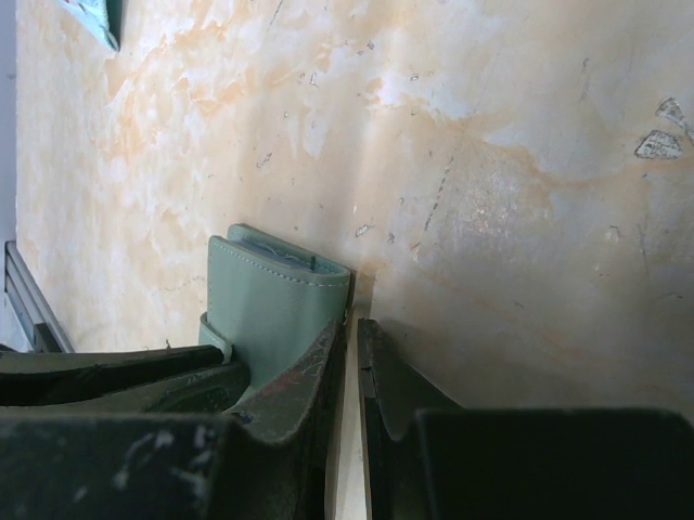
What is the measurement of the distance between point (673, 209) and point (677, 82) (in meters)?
0.025

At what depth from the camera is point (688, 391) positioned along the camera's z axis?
0.090 meters

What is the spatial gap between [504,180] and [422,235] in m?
0.030

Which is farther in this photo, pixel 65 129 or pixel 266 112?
pixel 65 129

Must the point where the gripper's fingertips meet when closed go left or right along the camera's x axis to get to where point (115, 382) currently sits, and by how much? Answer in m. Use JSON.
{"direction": "left", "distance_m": 0.072}

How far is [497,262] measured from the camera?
119 millimetres

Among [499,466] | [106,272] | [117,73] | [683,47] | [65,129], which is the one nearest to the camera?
[499,466]

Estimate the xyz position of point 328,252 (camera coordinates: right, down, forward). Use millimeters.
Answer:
(-7, -2, 167)

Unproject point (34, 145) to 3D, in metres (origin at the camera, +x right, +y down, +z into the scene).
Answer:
(-0.325, -0.119, 0.497)

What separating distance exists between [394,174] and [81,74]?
332 mm

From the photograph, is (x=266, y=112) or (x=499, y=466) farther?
(x=266, y=112)

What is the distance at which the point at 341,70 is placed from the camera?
0.157m

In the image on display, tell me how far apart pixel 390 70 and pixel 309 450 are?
0.365ft

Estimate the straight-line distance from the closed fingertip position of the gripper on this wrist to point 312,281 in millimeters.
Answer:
20

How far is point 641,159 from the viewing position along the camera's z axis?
0.094 metres

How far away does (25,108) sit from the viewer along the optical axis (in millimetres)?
523

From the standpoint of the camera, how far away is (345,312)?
160 millimetres

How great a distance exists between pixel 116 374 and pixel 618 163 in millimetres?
147

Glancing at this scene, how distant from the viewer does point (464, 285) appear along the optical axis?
0.415 ft

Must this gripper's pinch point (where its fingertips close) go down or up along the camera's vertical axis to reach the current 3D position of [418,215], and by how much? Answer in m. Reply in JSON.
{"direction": "up", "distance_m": 0.035}

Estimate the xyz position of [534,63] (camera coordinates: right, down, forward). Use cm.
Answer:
(4.4, -4.7, 10.9)

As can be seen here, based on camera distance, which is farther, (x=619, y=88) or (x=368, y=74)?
(x=368, y=74)

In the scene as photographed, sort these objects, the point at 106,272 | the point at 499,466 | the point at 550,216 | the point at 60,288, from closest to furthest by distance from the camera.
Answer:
the point at 499,466 < the point at 550,216 < the point at 106,272 < the point at 60,288

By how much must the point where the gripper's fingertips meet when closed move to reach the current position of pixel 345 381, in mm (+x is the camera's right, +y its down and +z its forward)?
(-3, 21, 14)

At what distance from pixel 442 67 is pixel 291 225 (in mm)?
82

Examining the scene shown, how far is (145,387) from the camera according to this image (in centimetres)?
13.8

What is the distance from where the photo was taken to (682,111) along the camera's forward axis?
0.289 feet
